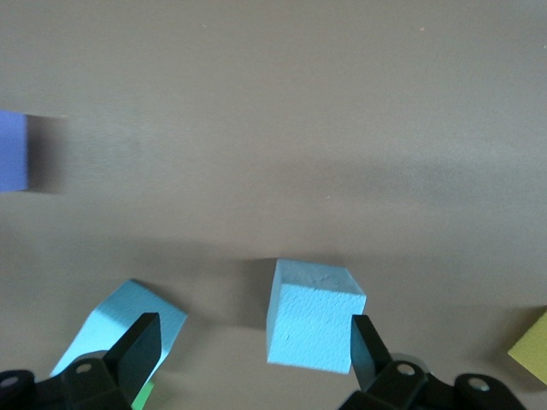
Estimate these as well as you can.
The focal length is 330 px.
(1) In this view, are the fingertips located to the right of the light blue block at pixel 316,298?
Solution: No.
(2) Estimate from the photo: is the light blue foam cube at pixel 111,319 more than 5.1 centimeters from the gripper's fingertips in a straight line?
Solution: Yes.
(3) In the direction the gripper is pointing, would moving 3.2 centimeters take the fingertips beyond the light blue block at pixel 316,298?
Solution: No.
